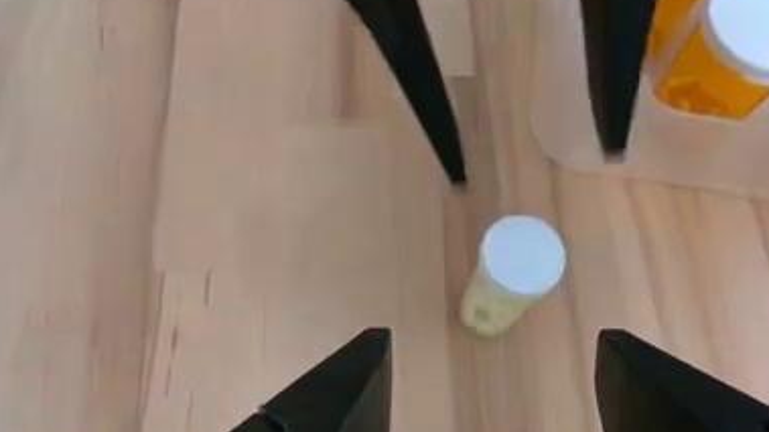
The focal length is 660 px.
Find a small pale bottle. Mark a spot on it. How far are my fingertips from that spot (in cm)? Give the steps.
Where the fingertips would meet: at (504, 349), depth ≈ 10.9 cm
Small pale bottle: at (522, 250), depth ≈ 19.4 cm
Ahead = object depth - fingertip depth = 19.4 - 10.9 = 8.5 cm
Right of the fingertips ≈ 1.3 cm
Down from the fingertips ≈ -1.5 cm
Straight-line distance = sqrt(ahead^2 + right^2 + down^2) = sqrt(8.5^2 + 1.3^2 + (-1.5)^2) = 8.7 cm
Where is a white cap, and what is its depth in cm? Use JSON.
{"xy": [761, 23], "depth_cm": 23.4}
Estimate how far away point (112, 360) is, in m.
0.22
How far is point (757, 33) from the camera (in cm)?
23.2
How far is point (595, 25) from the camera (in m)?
0.15
